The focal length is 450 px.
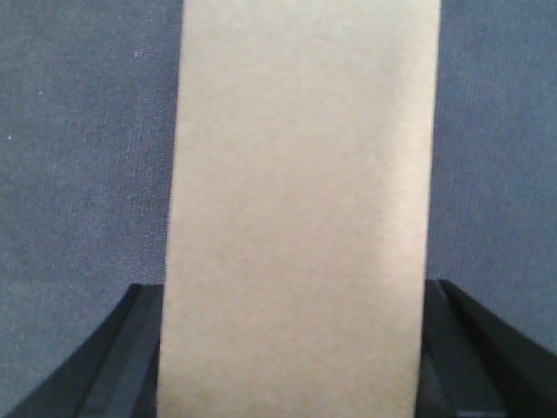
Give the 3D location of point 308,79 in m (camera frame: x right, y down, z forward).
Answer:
(0.006, -0.024, 0.083)

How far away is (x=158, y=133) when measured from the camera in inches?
9.52

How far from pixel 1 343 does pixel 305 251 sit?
23.4 centimetres

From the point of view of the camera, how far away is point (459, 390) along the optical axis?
7.1cm

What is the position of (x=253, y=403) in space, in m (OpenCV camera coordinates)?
(-0.004, 0.035, 0.082)

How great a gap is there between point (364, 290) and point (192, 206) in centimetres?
3.5

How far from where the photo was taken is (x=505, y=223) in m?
0.238

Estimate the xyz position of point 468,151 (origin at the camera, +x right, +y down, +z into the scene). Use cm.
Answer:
(10.1, -3.1, 23.8)

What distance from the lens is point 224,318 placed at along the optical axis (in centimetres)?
8.3

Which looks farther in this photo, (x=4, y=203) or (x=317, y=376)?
(x=4, y=203)

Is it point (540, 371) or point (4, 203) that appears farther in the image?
point (4, 203)

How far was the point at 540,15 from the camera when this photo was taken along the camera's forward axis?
23.4 centimetres

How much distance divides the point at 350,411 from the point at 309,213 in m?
0.036

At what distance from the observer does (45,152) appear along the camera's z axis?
0.244 meters

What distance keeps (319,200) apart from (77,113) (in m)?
0.205

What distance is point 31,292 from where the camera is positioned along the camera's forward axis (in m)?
0.246

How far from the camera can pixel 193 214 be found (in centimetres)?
8.4

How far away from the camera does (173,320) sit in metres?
0.083

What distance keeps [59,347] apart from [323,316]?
21.3 cm

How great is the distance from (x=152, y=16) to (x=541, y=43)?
0.685 ft

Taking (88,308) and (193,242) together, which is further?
(88,308)
